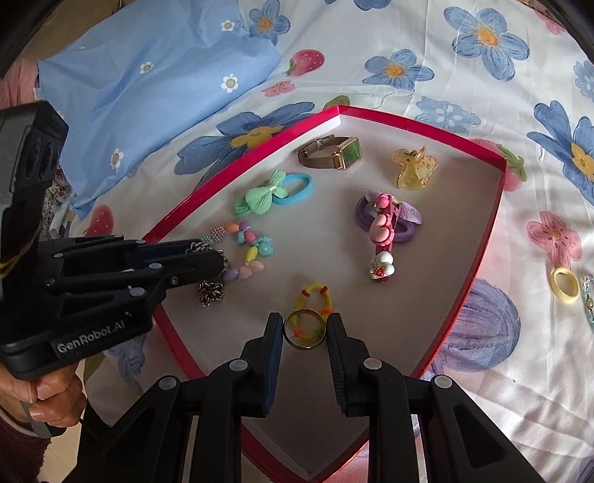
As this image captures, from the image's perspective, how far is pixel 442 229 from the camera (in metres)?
0.15

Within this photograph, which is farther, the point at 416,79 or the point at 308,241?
the point at 416,79

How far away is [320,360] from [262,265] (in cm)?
7.7

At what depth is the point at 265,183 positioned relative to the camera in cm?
20.5

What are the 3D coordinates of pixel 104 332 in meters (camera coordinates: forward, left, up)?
(0.061, 0.072, -0.032)

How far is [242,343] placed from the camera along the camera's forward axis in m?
0.13

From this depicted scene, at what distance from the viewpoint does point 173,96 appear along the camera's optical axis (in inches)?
16.33

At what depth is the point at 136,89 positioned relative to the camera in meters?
0.41

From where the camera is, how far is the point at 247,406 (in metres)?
0.06

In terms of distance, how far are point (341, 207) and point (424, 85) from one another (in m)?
0.37

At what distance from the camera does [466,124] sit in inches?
10.57

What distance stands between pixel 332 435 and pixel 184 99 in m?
0.61

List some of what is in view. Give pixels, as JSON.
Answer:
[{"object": "beaded bracelet", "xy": [591, 306]}, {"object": "yellow ring", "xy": [564, 285]}, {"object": "thin gold ring", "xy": [304, 330]}]

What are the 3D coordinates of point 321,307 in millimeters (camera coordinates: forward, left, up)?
(132, -14, -38)

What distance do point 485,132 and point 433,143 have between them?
0.16 m

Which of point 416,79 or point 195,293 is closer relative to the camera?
point 195,293

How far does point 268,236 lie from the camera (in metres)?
0.18

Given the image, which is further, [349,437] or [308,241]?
[308,241]
